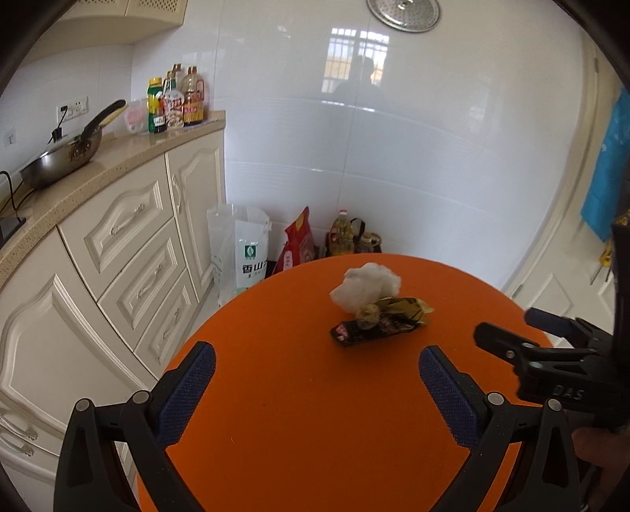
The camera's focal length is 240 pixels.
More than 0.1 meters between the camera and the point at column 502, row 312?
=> yes
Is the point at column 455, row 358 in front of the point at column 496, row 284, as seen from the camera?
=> yes
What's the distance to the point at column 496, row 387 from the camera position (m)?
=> 0.222
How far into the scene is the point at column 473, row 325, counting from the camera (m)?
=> 0.310
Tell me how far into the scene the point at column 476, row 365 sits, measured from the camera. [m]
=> 0.255
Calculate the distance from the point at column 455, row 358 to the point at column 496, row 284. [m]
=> 1.458
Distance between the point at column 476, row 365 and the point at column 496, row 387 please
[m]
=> 0.048
